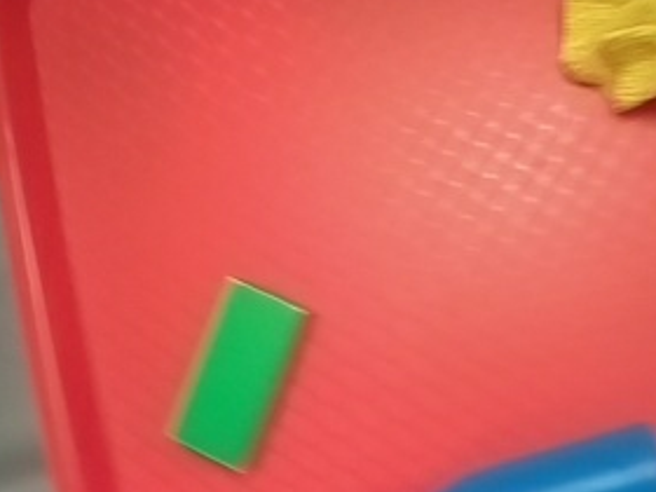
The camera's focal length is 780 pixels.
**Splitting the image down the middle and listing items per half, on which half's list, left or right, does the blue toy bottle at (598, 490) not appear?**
left

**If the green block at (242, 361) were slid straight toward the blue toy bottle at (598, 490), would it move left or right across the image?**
right

